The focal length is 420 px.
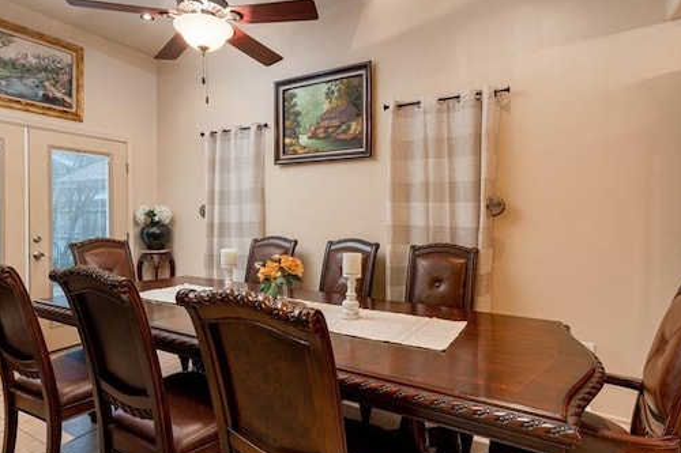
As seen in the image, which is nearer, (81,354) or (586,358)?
(586,358)

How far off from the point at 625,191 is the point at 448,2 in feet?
5.64

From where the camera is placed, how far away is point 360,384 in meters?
1.39

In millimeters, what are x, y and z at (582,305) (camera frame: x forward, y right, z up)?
(2666, 1479, -482)

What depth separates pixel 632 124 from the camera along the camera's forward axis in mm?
2499

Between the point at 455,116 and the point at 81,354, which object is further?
the point at 455,116

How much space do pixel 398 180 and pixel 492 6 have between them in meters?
1.32

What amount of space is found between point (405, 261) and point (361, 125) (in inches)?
44.0

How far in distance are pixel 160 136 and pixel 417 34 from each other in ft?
9.69

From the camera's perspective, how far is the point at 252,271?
334 centimetres

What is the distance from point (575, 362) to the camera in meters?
1.50

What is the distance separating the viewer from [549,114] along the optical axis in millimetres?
2709

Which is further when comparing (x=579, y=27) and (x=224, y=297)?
(x=579, y=27)

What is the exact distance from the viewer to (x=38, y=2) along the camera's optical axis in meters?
3.33

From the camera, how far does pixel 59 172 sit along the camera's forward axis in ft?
12.3

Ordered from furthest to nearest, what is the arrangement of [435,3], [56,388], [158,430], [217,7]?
[435,3] > [217,7] > [56,388] > [158,430]

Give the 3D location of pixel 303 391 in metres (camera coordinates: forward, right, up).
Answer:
(1.11, -0.10, -0.43)

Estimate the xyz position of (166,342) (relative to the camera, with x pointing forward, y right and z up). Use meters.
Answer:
(1.83, -0.76, -0.50)

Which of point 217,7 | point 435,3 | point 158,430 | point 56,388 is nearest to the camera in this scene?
point 158,430

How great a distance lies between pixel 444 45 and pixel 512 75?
534 millimetres

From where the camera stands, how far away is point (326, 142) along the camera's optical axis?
349 centimetres

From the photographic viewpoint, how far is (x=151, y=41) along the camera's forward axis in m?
4.08

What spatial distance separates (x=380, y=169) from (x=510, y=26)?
4.22 ft
